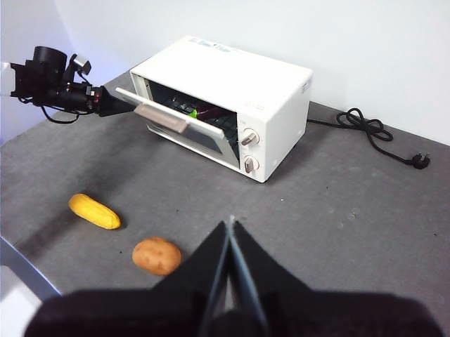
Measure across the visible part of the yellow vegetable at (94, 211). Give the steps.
True span ≈ 4.2 cm
Edge pixels: (89, 221), (100, 203)
Span in pixels = √((100 − 89)² + (221 − 203)²) = 21 px
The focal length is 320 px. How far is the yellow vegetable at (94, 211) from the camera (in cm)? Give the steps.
Depth = focal length × true span / span in pixels = 320 × 4.2 / 21 = 64.0 cm
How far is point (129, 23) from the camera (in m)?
1.14
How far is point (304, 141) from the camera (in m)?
0.83
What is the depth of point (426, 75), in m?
0.72
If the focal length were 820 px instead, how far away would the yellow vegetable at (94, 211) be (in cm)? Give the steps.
Depth = focal length × true span / span in pixels = 820 × 4.2 / 21 = 164.0 cm
